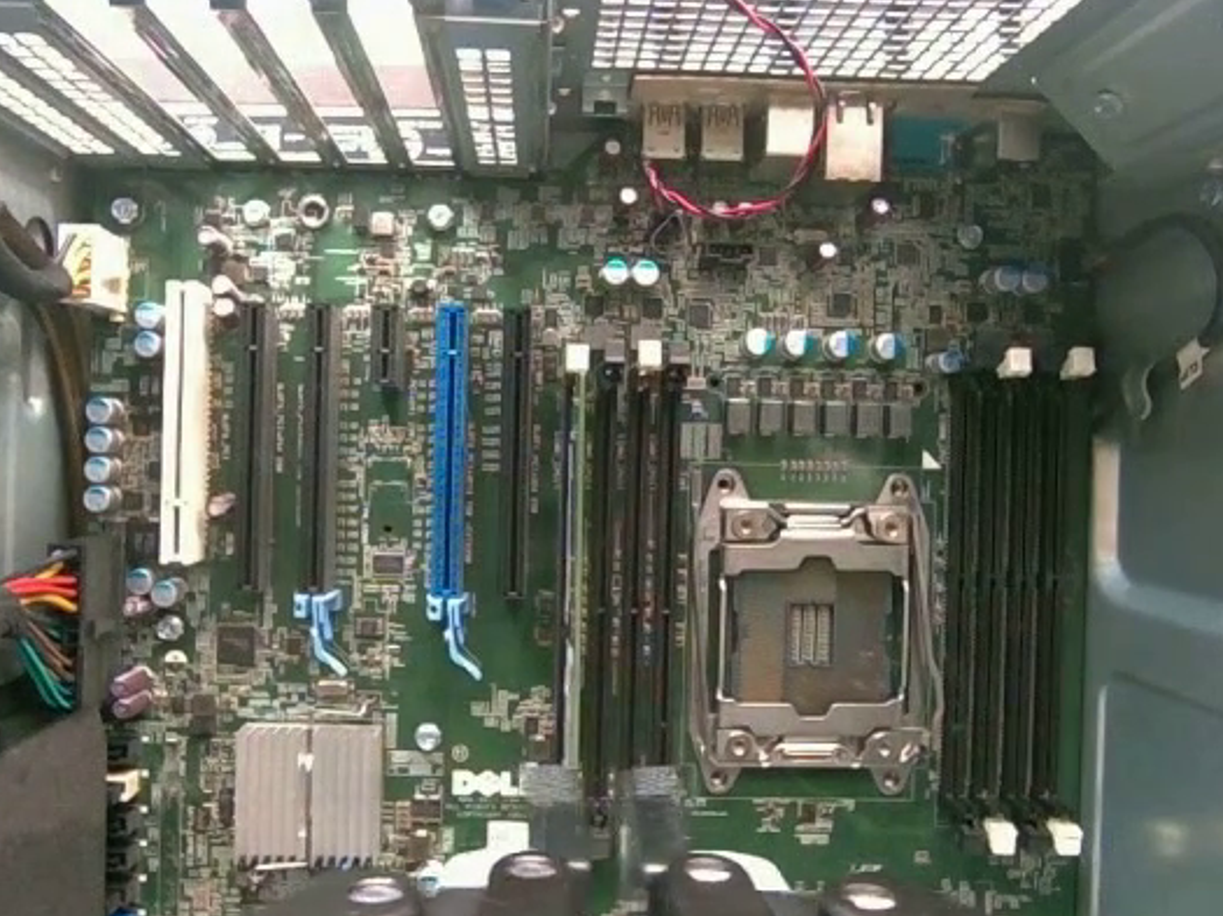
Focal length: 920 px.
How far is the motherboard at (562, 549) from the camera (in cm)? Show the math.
Physical size ≈ 30.7 cm
Endpoints: (130, 556), (1082, 541)
Apparent size = √((1082 − 130)² + (556 − 541)²) = 952 px
Distance from the camera = focal length × physical size / apparent size = 920 × 30.7 / 952 = 29.7 cm
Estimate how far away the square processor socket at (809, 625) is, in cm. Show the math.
Physical size ≈ 8.4 cm
Endpoints: (809, 504), (809, 767)
Apparent size = 767 − 504 = 263 px
Distance from the camera = focal length × physical size / apparent size = 920 × 8.4 / 263 = 29.4 cm
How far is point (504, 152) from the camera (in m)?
0.271
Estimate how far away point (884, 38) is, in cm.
23.3
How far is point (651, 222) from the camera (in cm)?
29.5
